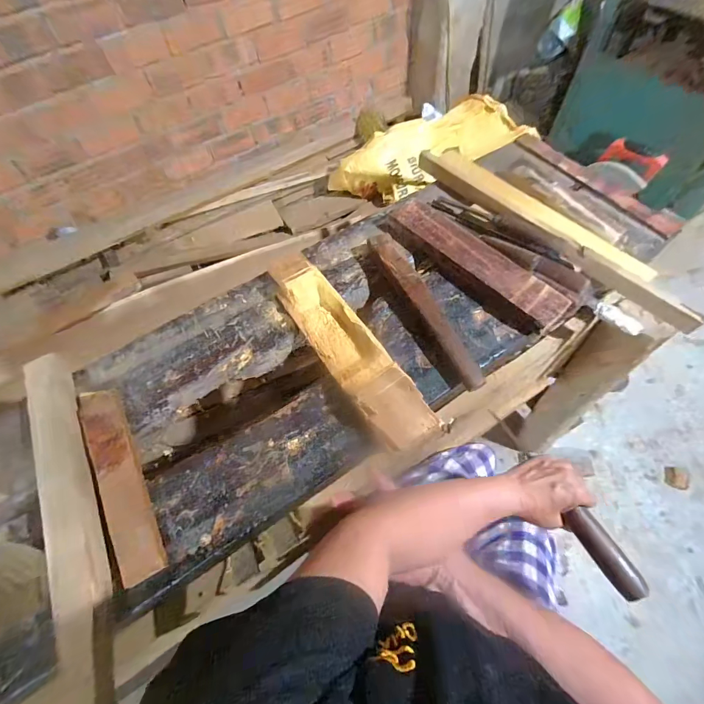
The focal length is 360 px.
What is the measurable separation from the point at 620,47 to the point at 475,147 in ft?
1.960

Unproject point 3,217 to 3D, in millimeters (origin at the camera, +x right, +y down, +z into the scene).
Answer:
(-1132, -436, 1175)

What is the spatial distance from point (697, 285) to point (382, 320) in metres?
1.587

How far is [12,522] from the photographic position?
1.693ft

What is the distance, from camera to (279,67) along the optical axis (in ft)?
4.348

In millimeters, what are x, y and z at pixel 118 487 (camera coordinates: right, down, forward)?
(-329, 191, 509)

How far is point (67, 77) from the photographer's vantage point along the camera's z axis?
1.035m

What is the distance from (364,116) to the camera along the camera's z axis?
1433mm

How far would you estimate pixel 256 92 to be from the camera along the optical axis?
4.378ft

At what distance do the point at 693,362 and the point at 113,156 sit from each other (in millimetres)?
2135

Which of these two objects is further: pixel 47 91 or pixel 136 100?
pixel 136 100

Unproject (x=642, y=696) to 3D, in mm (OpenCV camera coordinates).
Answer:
(256, 304, 319)

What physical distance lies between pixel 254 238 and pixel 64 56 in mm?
685

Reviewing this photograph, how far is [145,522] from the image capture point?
492 mm

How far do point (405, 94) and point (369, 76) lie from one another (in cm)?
20.2

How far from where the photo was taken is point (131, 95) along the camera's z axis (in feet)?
3.730

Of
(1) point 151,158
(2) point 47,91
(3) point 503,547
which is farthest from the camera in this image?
(1) point 151,158

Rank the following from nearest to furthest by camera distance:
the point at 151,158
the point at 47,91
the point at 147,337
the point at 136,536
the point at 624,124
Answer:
1. the point at 136,536
2. the point at 147,337
3. the point at 47,91
4. the point at 151,158
5. the point at 624,124

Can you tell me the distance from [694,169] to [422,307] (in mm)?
1621

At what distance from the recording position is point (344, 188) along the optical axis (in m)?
1.445

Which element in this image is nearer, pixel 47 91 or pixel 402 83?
pixel 47 91

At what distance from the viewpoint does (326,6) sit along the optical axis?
1.273 metres

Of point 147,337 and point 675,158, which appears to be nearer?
point 147,337
